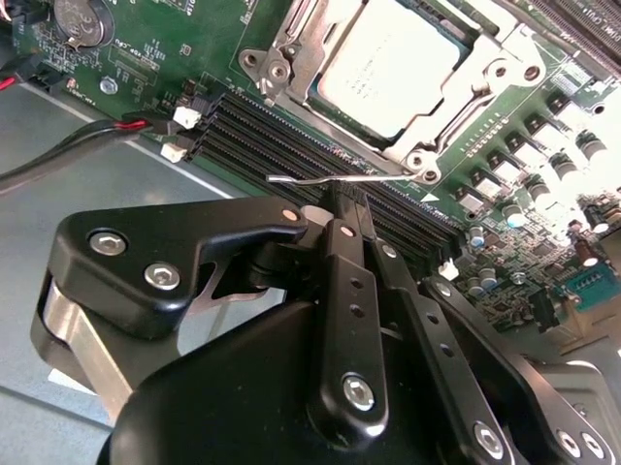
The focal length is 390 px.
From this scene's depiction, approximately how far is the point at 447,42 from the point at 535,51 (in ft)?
0.107

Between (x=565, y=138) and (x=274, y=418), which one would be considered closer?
(x=274, y=418)

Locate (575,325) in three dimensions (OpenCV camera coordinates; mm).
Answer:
(139, 50, 198)

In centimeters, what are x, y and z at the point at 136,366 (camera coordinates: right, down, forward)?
(-3.0, 2.4, 6.6)

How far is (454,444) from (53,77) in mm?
205

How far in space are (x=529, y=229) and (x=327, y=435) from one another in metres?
0.169

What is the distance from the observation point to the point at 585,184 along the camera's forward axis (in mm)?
169

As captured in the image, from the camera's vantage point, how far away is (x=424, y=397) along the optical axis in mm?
76

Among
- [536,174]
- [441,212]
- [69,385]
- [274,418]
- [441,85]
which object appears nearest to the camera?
[274,418]

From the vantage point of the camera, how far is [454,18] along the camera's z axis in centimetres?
13.4

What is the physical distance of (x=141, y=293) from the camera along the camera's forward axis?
0.069 metres

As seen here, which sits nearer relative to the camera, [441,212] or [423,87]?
[423,87]

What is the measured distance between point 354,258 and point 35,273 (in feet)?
0.348

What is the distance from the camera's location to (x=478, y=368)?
0.331 feet

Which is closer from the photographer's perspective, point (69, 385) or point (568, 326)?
point (69, 385)

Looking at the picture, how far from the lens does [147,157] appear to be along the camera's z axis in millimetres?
187

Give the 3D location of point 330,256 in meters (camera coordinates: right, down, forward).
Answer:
(0.006, 0.007, 0.104)

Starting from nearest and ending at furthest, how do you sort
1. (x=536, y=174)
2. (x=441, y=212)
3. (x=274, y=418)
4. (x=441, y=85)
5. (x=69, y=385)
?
(x=274, y=418), (x=69, y=385), (x=441, y=85), (x=536, y=174), (x=441, y=212)

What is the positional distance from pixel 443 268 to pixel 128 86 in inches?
6.79

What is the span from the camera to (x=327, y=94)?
6.01 inches

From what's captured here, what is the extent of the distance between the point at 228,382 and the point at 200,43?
142mm

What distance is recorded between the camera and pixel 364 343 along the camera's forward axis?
2.99 inches

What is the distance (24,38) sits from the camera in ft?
0.549
